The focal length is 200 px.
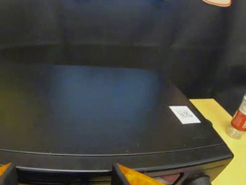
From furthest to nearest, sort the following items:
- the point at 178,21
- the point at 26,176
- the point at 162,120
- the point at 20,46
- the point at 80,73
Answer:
the point at 178,21 → the point at 20,46 → the point at 80,73 → the point at 162,120 → the point at 26,176

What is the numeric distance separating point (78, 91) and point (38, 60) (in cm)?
35.9

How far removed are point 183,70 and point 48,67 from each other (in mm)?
527

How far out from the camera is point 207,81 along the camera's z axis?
2.516 ft

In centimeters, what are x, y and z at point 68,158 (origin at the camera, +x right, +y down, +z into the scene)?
(-3.8, 5.8, 13.8)

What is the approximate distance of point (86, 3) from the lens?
493 millimetres

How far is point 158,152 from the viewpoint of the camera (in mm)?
163

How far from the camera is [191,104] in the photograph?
0.848 ft

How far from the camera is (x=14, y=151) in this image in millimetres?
130

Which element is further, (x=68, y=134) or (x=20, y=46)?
(x=20, y=46)

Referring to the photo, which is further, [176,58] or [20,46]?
[176,58]

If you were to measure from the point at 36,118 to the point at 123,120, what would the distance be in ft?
0.279

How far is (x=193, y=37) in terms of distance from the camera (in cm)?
65.0

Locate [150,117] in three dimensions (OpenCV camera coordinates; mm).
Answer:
(30, 30, 213)

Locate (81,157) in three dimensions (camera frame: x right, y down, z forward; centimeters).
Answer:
(-3.0, 5.8, 14.2)

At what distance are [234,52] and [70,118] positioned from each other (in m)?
0.779

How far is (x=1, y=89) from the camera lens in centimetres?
21.3

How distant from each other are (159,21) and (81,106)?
0.491 m

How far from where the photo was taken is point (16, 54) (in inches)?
19.57

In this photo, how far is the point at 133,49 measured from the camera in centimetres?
60.4

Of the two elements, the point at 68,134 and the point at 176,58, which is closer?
the point at 68,134

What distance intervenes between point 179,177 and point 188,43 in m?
0.593

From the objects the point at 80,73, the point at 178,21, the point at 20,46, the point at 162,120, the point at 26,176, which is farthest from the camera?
the point at 178,21
